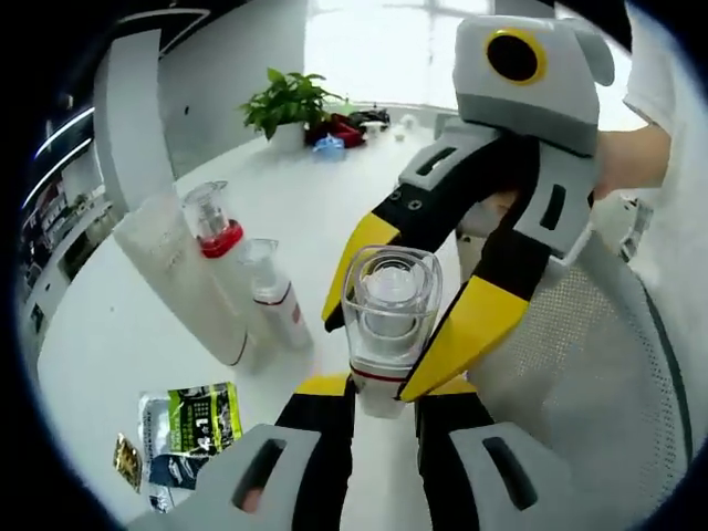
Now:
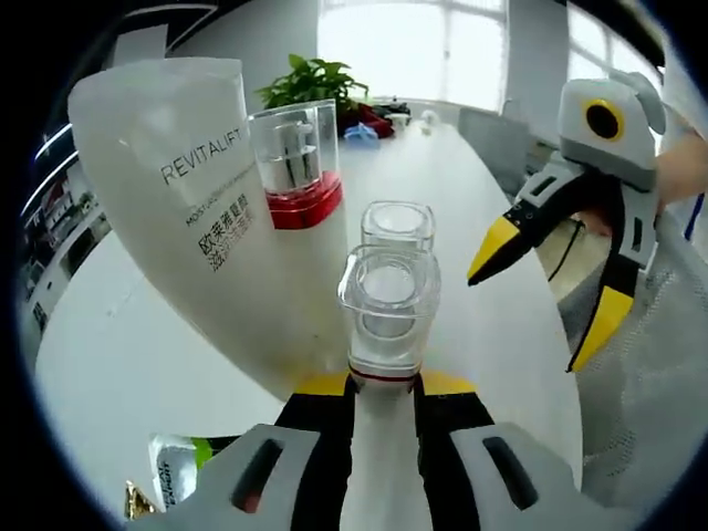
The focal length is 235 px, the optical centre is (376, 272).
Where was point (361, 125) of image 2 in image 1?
[329, 138]
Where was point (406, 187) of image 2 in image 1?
[354, 200]
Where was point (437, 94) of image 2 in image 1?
[421, 98]
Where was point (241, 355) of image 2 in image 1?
[185, 319]
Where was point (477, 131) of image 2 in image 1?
hidden
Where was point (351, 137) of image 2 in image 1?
[318, 151]
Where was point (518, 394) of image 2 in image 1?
hidden
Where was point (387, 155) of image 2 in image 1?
[353, 166]
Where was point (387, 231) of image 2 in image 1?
[247, 260]
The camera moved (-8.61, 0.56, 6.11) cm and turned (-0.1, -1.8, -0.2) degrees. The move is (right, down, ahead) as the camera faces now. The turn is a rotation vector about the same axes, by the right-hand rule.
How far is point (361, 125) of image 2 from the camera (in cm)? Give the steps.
Match in image 1: (329, 138)
Lens distortion: too large to triangulate
Depth by eye ≈ 61.1 cm
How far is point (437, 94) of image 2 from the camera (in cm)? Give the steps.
Match in image 1: (421, 98)
Lens distortion: too large to triangulate
Depth by eye ≈ 156.1 cm
